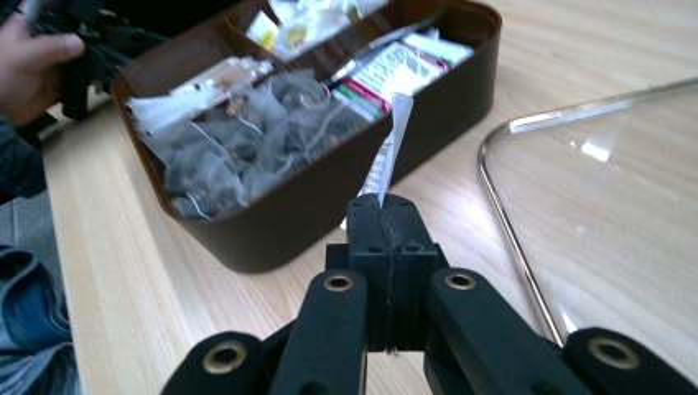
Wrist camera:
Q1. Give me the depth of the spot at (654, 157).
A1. 22.0 centimeters

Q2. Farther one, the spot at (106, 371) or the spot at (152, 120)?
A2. the spot at (152, 120)

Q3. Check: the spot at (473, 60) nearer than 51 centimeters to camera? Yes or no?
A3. yes

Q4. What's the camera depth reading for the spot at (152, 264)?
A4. 26.1 centimeters

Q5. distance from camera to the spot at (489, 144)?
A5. 25.6 centimeters

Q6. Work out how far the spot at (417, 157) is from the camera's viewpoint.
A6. 24.8 centimeters

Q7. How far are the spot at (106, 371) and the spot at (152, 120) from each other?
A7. 17.8 centimeters

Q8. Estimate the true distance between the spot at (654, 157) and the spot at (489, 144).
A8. 9.6 centimeters

